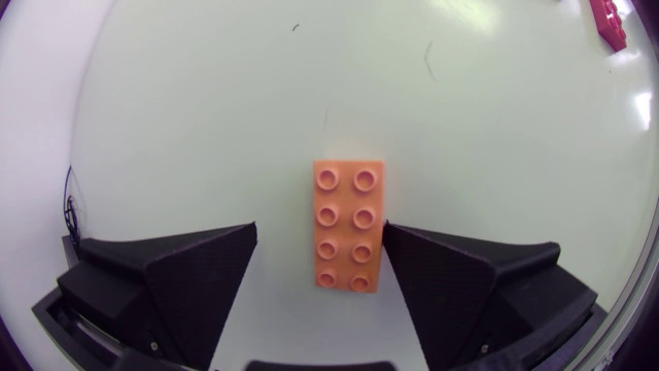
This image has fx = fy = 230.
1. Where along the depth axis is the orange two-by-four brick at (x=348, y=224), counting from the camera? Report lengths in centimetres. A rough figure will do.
~10 centimetres
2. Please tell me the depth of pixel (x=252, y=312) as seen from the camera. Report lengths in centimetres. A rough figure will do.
~14 centimetres
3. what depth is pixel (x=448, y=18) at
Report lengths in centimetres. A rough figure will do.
~9 centimetres
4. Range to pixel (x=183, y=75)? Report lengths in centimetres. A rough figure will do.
~15 centimetres
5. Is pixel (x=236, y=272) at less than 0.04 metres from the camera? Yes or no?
no
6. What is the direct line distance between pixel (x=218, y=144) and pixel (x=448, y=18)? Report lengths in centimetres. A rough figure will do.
~16 centimetres
